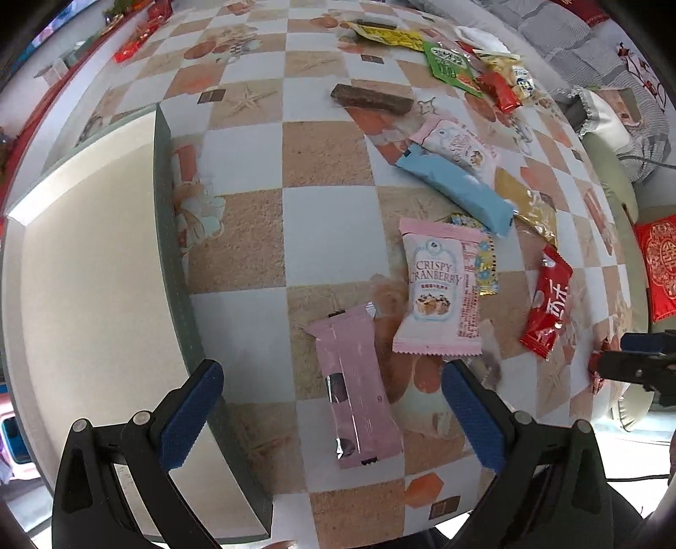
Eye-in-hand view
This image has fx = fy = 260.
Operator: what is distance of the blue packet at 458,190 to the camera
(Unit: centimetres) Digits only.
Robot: 16.5
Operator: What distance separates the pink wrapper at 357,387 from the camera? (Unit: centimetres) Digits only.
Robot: 13.3
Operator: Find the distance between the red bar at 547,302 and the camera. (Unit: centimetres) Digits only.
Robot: 16.4
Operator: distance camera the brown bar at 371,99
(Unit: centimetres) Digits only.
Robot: 17.6
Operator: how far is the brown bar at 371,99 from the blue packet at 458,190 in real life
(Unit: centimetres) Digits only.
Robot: 10.7
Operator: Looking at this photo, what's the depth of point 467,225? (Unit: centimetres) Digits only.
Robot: 16.7
